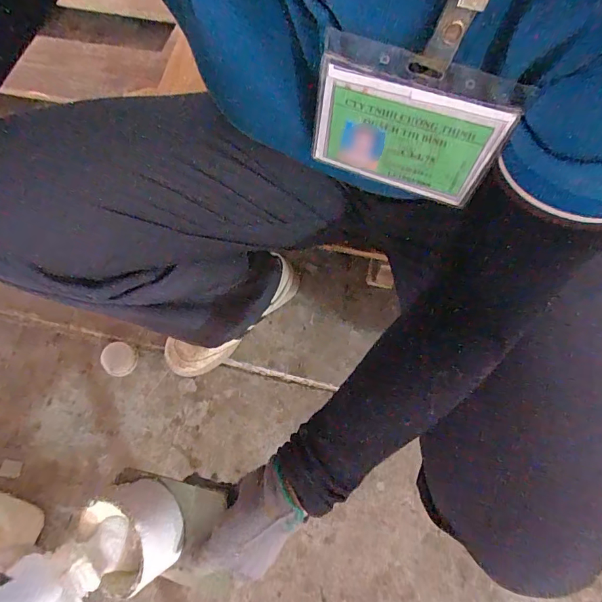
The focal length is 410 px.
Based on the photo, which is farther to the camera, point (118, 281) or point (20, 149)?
point (118, 281)

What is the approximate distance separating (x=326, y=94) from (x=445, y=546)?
1.820ft

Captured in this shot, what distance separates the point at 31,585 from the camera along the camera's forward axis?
0.967 ft

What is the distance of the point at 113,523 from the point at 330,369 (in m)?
0.343

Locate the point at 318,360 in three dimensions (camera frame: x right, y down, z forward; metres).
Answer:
(0.027, 0.091, 0.624)

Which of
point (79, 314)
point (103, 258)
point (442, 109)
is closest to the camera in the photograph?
point (442, 109)

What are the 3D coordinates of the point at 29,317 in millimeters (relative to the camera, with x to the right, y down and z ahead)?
(-438, 27, 654)

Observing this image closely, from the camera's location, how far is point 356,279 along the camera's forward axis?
26.47 inches

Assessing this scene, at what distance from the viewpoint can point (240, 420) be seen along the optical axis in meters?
0.593

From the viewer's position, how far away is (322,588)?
0.511 m

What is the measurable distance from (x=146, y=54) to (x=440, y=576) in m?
0.937

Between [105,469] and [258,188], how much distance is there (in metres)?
0.462

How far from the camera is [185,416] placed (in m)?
0.596

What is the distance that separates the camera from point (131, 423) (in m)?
0.594

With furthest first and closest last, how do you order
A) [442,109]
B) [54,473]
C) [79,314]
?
[79,314] > [54,473] > [442,109]

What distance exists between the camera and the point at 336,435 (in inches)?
12.57

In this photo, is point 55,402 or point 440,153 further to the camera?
point 55,402

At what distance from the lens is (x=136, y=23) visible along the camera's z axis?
719 mm

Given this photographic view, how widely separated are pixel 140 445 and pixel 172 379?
0.101 meters

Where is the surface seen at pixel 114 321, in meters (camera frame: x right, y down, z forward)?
(-0.298, 0.033, 0.648)

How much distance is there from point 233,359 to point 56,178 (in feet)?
1.255

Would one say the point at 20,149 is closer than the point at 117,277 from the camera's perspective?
Yes

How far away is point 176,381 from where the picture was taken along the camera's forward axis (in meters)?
0.612
